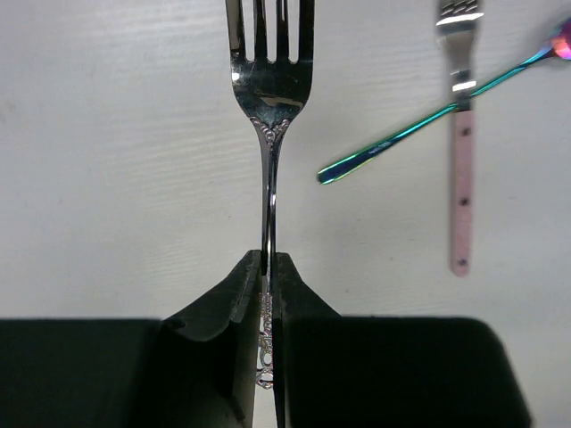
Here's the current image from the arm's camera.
Okay, how far behind the silver fork at (268, 90) does point (235, 167) sit? (in inches)
Answer:
Roughly 4.5 inches.
what's the real distance point (17, 352) to the pink fork at (460, 196)
(in inches)
Answer:
Roughly 9.7 inches.
Estimate the distance from the camera to the pink fork at (460, 196). (in inches)
Answer:
Roughly 9.1 inches.
